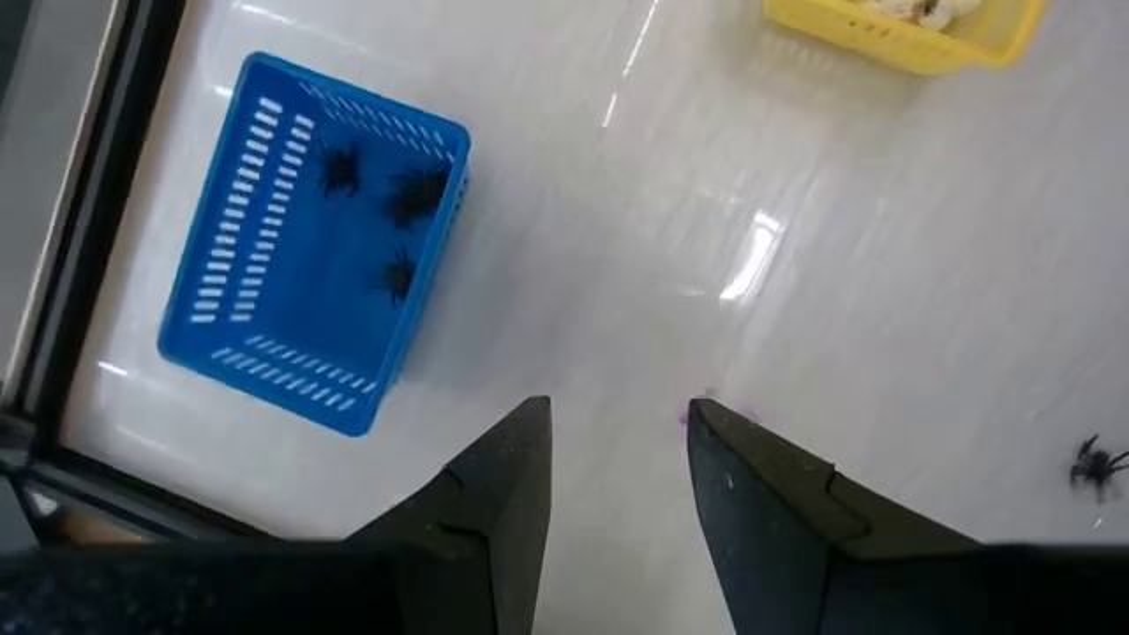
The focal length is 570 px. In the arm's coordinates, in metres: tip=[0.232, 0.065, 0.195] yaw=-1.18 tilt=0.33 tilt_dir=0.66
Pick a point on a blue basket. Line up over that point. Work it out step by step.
Blue basket: at (267, 355)
Spot straight below the gripper: (623, 348)
Gap right in the picture ~ -0.187 m
Gap up in the picture ~ -0.003 m
Picture right, in the arm's axes = (cos(yaw), sin(yaw)) = (cos(-1.18), sin(-1.18)) = (0.381, -0.925)
Picture up, in the arm's axes = (-sin(yaw), cos(yaw)) = (0.925, 0.381)
Move = gap right * picture right + gap up * picture up = -0.187 * (0.381, -0.925) + (-0.003) * (0.925, 0.381) = (-0.074, 0.172) m
Goal = tip + move = (0.232, 0.065) + (-0.074, 0.172) = (0.158, 0.237) m
Length of the move = sqrt((-0.074)**2 + 0.172**2) = 0.187 m
Lined up already (within 0.02 m)? 0.187 >= 0.02, so no
